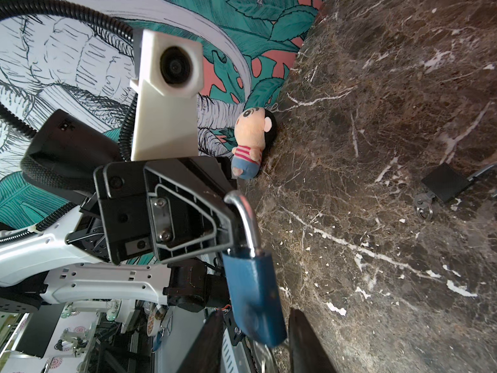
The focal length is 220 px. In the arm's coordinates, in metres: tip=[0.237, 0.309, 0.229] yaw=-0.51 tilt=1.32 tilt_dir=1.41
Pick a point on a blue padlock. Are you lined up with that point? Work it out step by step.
Blue padlock: at (253, 290)
Going straight down, the gripper lands at: (440, 351)
Error right in the image ≈ 0.009 m (measured in the arm's xy plane; from this camera angle, the point appears left of the landing spot)
Error up in the image ≈ 0.009 m
Image right, in the arm's axes = (cos(yaw), sin(yaw)) = (cos(-0.51), sin(-0.51)) = (0.873, -0.488)
Image up, in the arm's axes = (-sin(yaw), cos(yaw)) = (0.488, 0.873)
Move = error right * image right + error up * image up = 0.009 * (0.873, -0.488) + 0.009 * (0.488, 0.873) = (0.012, 0.003) m
Goal = tip + move = (0.237, 0.309) + (0.012, 0.003) = (0.249, 0.312) m
Length of the move = sqrt(0.012^2 + 0.003^2) = 0.012 m
Lined up (within 0.02 m)? 0.012 < 0.02, so yes
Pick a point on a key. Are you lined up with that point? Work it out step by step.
Key: at (265, 360)
Going straight down, the gripper lands at: (440, 351)
Error right in the image ≈ -0.253 m
Error up in the image ≈ 0.008 m (measured in the arm's xy plane; from this camera angle, the point appears below the landing spot)
Image right, in the arm's axes = (cos(yaw), sin(yaw)) = (cos(-0.51), sin(-0.51)) = (0.873, -0.488)
Image up, in the arm's axes = (-sin(yaw), cos(yaw)) = (0.488, 0.873)
Move = error right * image right + error up * image up = -0.253 * (0.873, -0.488) + 0.008 * (0.488, 0.873) = (-0.217, 0.130) m
Goal = tip + move = (0.237, 0.309) + (-0.217, 0.130) = (0.020, 0.439) m
Length of the move = sqrt((-0.217)^2 + 0.130^2) = 0.253 m
Lined up (within 0.02 m)? 0.253 >= 0.02, so no
